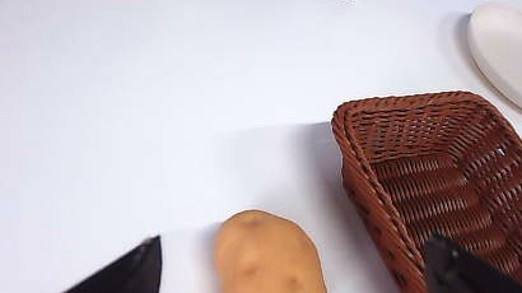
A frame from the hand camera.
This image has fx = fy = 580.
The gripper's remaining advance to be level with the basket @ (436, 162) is 38.0cm.
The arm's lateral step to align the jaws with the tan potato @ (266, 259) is 1.7cm left.
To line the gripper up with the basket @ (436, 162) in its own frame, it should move 13.1cm right and 13.6cm down.
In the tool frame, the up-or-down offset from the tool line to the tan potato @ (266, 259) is 11.7cm down.
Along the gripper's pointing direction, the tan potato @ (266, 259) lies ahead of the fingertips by 18.3cm.
